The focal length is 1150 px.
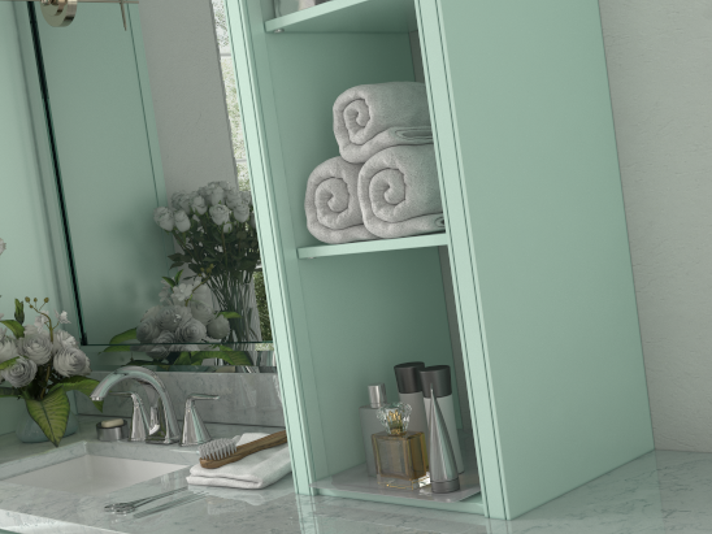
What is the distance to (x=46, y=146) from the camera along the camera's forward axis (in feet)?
11.0

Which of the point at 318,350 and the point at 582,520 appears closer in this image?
the point at 582,520

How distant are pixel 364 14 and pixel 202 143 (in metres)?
0.93

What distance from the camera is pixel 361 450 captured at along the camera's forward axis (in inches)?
86.7

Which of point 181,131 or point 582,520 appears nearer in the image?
point 582,520

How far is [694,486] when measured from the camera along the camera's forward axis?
6.03 ft

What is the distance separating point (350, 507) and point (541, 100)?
77cm

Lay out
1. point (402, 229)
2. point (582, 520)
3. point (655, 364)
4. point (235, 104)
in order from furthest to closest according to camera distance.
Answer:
point (235, 104)
point (655, 364)
point (402, 229)
point (582, 520)

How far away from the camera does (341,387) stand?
2174mm

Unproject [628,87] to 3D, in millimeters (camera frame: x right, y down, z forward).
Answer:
(480, -316, 2038)

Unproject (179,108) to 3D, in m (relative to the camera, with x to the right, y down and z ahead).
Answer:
(-0.45, -0.40, 2.92)

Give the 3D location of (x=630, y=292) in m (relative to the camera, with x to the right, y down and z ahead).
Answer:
(0.49, 0.05, 2.07)

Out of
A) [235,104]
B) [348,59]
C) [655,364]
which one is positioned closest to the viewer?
[655,364]

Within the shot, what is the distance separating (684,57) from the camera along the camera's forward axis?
196 centimetres

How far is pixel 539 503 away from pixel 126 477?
1386 mm

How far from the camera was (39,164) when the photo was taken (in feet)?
11.2

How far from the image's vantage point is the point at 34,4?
3324mm

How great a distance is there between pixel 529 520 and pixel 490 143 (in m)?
0.59

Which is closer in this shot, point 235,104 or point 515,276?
point 515,276

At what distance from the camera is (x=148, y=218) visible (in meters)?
3.08

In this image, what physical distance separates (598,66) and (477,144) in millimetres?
386

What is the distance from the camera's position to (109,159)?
3.17 meters

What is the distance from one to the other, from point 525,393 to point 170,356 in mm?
1458
